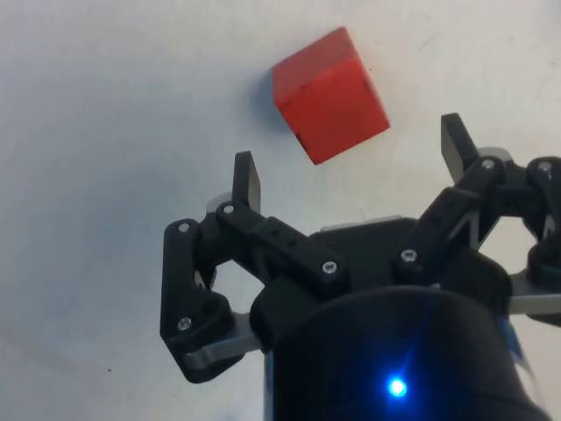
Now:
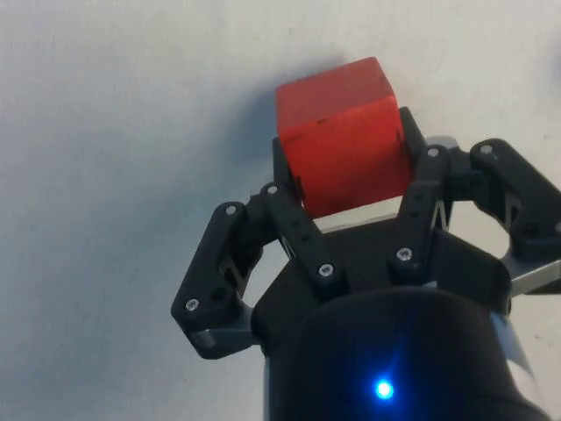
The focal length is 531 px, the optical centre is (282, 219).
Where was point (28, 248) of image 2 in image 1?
[80, 156]
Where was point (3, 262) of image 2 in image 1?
[58, 169]
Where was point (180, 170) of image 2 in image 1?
[215, 87]
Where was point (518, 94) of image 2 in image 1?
[530, 20]
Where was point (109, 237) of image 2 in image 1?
[151, 148]
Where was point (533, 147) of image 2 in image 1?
[542, 73]
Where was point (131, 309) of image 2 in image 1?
[169, 217]
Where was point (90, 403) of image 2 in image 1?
[131, 303]
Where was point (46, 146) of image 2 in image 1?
[97, 61]
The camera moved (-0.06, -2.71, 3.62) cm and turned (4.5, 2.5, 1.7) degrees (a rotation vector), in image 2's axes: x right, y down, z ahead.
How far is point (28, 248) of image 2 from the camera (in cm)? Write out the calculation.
Match in image 1: (80, 156)
Lens distortion: small
With the camera's turn undone = (80, 156) rotated by (-4.5, -2.5, -1.7) degrees = (53, 204)
Shift in y = 204 − 248 = -44 px
Pixels from centre = 204 − 219 = -15 px
Depth = (focal length × move down − pixels from centre × move ahead) ÷ shift = (531 × (-2.71) − (-15) × 3.62) ÷ (-44) = (-1439.01 − (-54.3)) ÷ (-44) = -1384.71 ÷ (-44) = 31.5 cm
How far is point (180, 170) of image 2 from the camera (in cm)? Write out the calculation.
Match in image 1: (215, 87)
Lens distortion: small
With the camera's turn undone = (215, 87) rotated by (-4.5, -2.5, -1.7) degrees = (189, 132)
Shift in y = 132 − 170 = -38 px
Pixels from centre = 132 − 219 = -87 px
Depth = (focal length × move down − pixels from centre × move ahead) ÷ shift = (531 × (-2.71) − (-87) × 3.62) ÷ (-38) = (-1439.01 − (-314.94)) ÷ (-38) = -1124.07 ÷ (-38) = 29.6 cm
